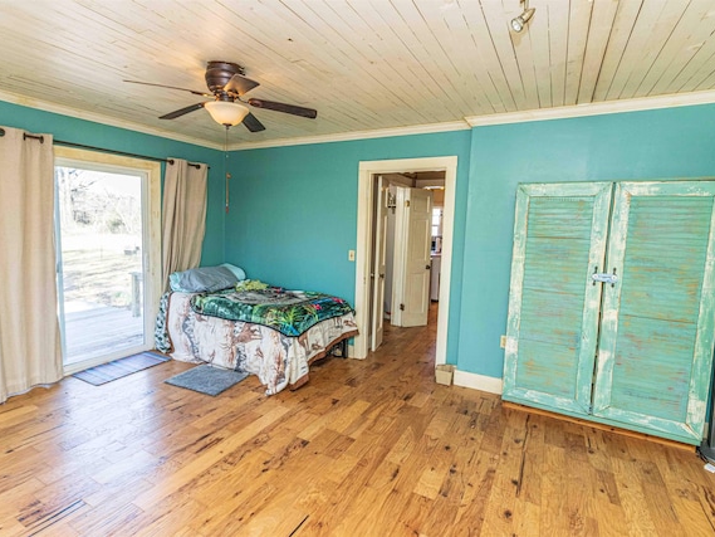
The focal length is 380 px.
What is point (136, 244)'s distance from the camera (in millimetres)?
4222

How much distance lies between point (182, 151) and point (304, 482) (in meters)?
3.90

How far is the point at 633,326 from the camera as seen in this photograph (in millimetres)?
2636

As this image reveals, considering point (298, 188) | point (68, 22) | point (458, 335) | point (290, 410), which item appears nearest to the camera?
point (68, 22)

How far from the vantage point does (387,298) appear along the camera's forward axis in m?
6.20

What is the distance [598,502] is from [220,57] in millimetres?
3328

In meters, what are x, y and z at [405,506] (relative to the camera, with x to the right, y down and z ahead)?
(0.25, 1.27, 2.04)

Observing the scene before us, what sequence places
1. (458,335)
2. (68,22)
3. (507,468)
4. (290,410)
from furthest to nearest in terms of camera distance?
(458,335)
(290,410)
(507,468)
(68,22)

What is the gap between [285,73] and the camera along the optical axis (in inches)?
98.2

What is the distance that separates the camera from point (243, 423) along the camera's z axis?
2844 millimetres

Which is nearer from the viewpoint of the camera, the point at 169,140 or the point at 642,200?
the point at 642,200

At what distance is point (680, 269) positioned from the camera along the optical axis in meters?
2.48

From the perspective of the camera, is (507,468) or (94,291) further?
(94,291)

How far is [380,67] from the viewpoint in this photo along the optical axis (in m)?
2.39

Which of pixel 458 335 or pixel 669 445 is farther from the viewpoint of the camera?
pixel 458 335

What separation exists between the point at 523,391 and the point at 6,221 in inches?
169

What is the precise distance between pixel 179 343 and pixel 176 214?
4.79 ft

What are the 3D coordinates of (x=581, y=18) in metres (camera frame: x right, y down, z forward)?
(1.04, -1.16, 1.78)

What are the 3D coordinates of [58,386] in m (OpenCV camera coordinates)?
(-2.63, 1.04, 3.35)

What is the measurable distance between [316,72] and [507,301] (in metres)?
2.39

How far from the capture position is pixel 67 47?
2.21 m

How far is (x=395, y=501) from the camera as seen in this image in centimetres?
208

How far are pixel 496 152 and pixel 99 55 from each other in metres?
2.96
